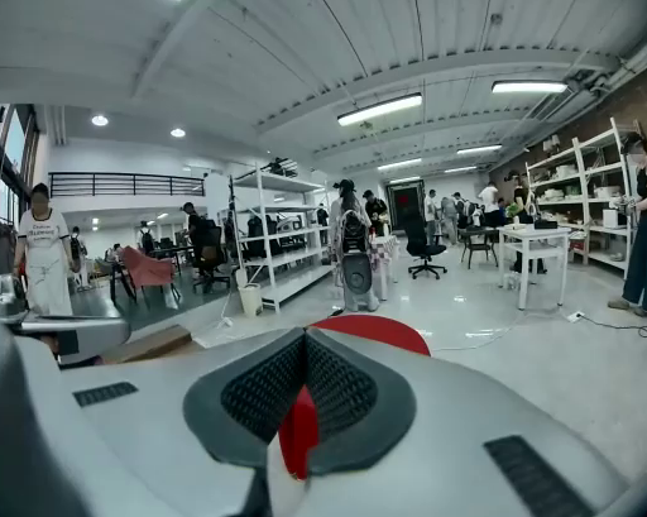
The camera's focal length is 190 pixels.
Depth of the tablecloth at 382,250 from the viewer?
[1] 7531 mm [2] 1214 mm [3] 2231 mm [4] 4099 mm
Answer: [3] 2231 mm
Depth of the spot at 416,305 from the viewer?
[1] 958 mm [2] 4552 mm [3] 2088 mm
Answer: [3] 2088 mm
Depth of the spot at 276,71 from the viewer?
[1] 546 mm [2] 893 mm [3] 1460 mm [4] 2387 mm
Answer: [3] 1460 mm
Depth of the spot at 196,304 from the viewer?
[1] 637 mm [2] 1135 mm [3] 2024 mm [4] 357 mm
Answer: [3] 2024 mm
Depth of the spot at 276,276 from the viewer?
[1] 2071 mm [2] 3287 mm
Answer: [2] 3287 mm
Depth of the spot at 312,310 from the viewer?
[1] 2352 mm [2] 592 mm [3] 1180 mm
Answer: [1] 2352 mm
